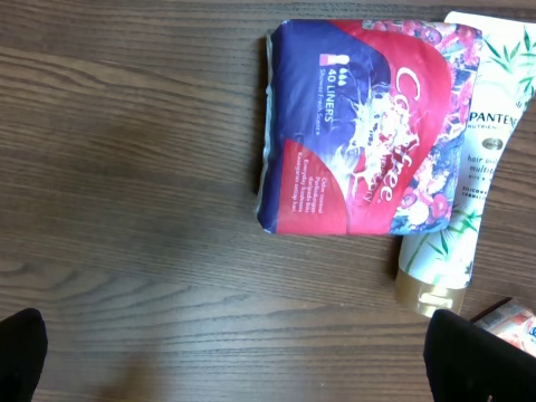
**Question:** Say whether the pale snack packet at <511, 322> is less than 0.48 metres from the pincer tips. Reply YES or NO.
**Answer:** YES

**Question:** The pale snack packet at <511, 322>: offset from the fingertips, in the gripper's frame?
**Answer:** right: 0.238 metres, then down: 0.151 metres, then forward: 0.156 metres

